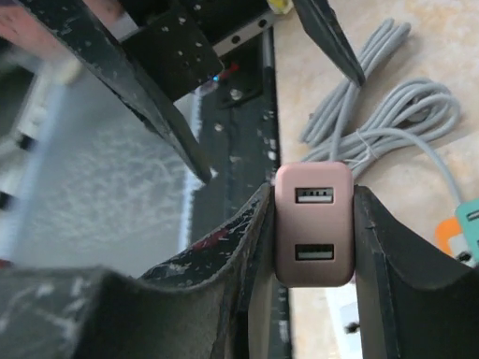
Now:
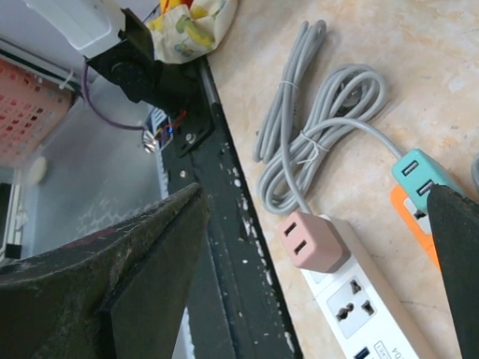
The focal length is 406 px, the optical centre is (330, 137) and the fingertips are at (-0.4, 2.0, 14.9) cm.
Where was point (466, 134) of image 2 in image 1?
out of view
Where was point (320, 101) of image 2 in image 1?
[386, 107]
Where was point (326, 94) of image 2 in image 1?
[395, 103]
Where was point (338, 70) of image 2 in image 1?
[414, 82]
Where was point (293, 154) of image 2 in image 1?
[342, 149]
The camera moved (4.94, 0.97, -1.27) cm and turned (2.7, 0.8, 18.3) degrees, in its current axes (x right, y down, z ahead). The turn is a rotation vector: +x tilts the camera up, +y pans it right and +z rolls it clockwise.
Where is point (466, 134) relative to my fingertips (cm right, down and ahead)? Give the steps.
In image 1: out of view, so can't triangulate
Depth by eye ≈ 33.8 cm
Right of the camera = (x − centre x) × depth / focal length = (466 − 330) × 33.8 / 406 = 11.3 cm
Down from the camera = (y − centre y) × depth / focal length = (134 − 137) × 33.8 / 406 = -0.2 cm
From the fingertips = (right, down, depth) − fingertips = (11.3, -0.2, 33.8) − (-0.4, 2.0, 14.9) = (11.7, -2.2, 18.9) cm
Would the fingertips close on that exact spot? no
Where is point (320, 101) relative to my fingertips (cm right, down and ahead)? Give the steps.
In image 1: (386, 107)
Lens distortion: small
With the camera's turn undone = (386, 107) rotated by (-2.7, -0.8, -18.3) degrees = (371, 111)
Shift in x = 371 − 320 = 51 px
Pixels from centre = 371 − 330 = 41 px
Depth = (focal length × move right − pixels from centre × move ahead) / shift = (406 × 4.94 − 41 × (-1.27)) / 51 = (2005.64 − (-52.07)) / 51 = 2057.71 / 51 = 40.3 cm
Right of the camera = (x − centre x) × depth / focal length = (320 − 330) × 40.3 / 406 = -1.0 cm
Down from the camera = (y − centre y) × depth / focal length = (101 − 137) × 40.3 / 406 = -3.6 cm
From the fingertips = (right, down, depth) − fingertips = (-1.0, -3.6, 40.3) − (-0.4, 2.0, 14.9) = (-0.6, -5.6, 25.4) cm
Would the fingertips close on that exact spot? no
